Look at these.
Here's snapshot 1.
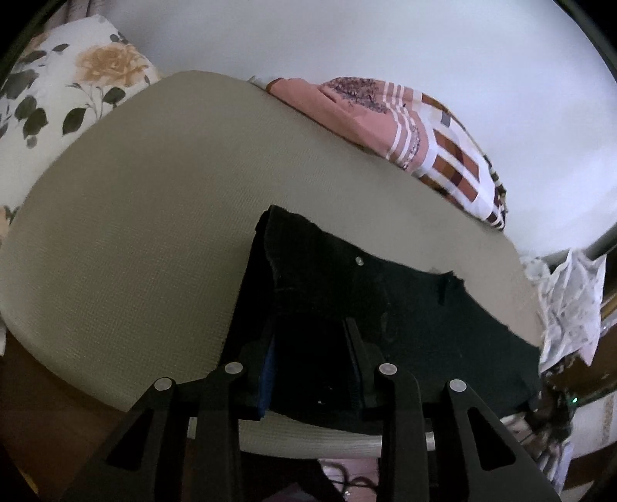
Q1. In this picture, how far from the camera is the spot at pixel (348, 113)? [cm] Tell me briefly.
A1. The depth is 37.0 cm.

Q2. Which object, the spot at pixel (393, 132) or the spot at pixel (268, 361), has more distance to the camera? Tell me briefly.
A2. It's the spot at pixel (393, 132).

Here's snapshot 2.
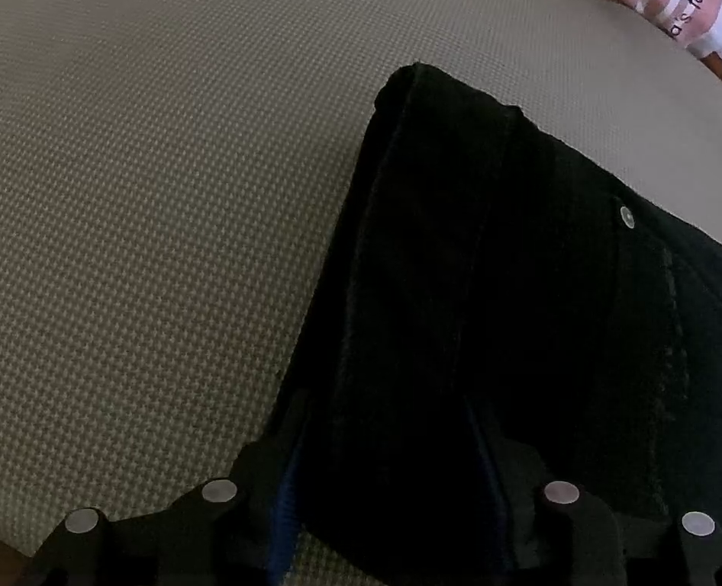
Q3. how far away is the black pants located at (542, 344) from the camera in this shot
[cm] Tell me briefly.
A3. Looks like 13.6 cm.

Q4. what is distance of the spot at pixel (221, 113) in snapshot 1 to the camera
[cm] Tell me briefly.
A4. Roughly 32.1 cm.

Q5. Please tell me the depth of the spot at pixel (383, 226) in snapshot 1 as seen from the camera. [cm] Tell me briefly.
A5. Maybe 33.4 cm.

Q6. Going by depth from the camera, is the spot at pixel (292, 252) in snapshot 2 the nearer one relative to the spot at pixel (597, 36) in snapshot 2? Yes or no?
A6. Yes

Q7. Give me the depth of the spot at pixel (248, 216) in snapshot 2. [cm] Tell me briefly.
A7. Depth: 15.9 cm.

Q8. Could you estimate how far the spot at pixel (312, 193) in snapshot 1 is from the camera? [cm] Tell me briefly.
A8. I'd estimate 30.6 cm.

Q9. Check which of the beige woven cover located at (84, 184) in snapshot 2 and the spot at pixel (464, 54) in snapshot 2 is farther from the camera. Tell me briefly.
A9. The spot at pixel (464, 54) in snapshot 2.

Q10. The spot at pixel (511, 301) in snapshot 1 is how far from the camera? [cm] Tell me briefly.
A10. It's roughly 43.5 cm from the lens.

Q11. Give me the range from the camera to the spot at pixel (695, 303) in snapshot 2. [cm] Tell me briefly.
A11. 17.6 cm from the camera.

